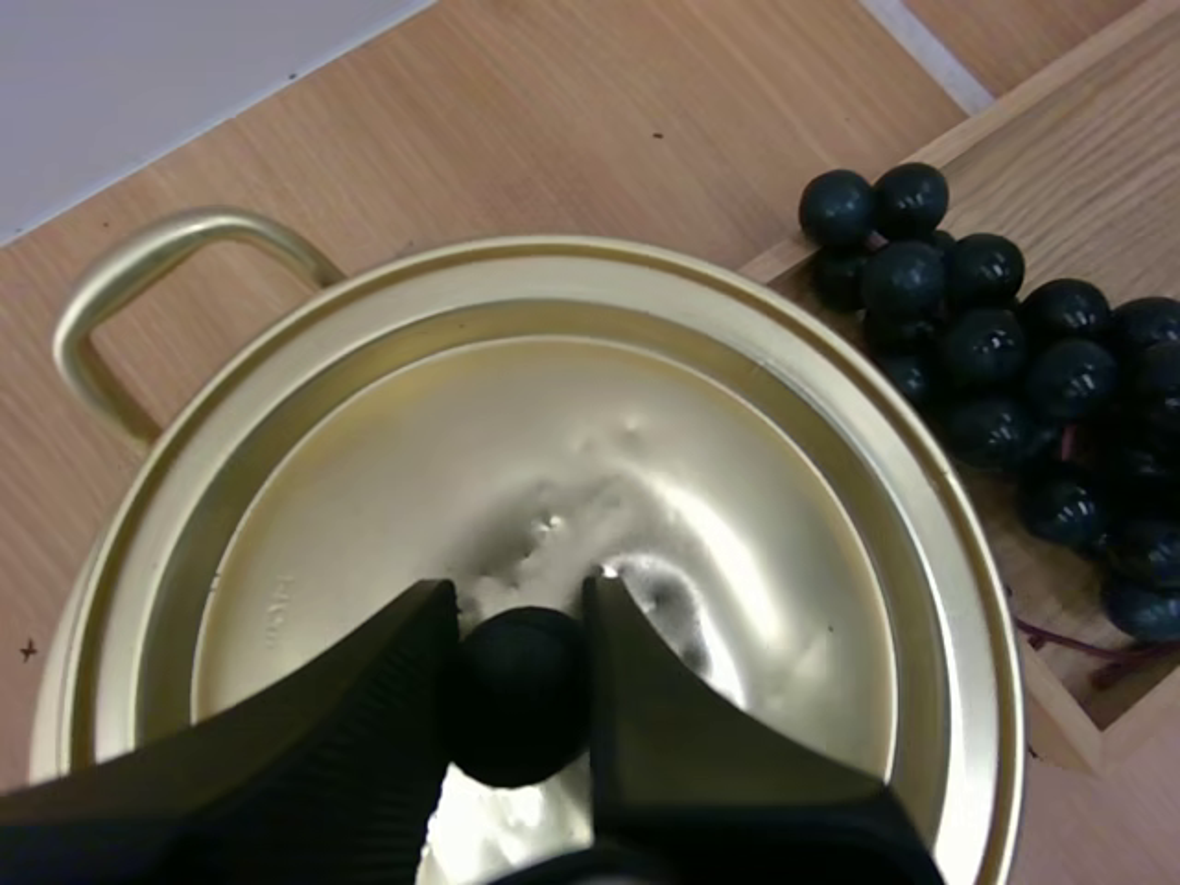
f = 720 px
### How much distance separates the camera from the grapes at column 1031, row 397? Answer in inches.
6.9 in

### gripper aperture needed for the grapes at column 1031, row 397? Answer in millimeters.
21 mm

